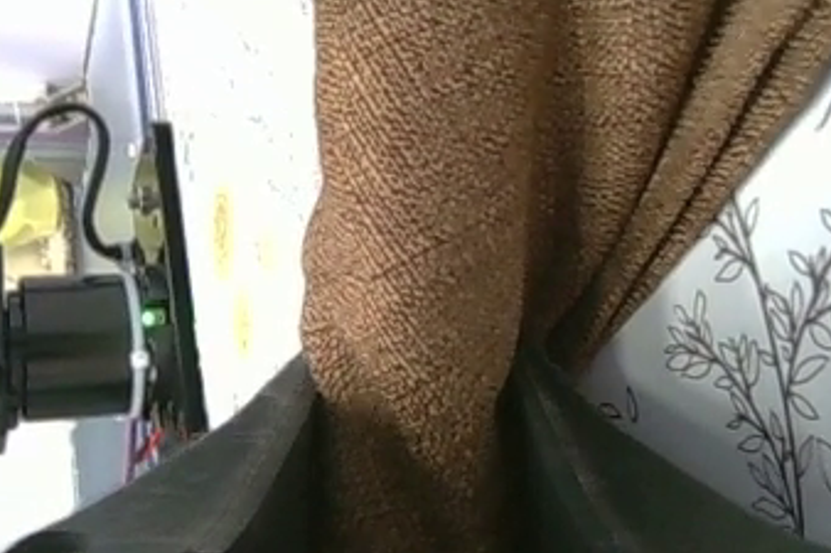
Depth-wise, along the approach, the brown napkin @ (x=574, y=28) lies in front of the fingers by 14 millimeters.
The off-center distance of the brown napkin from the gripper centerline is 19 millimeters to the right.
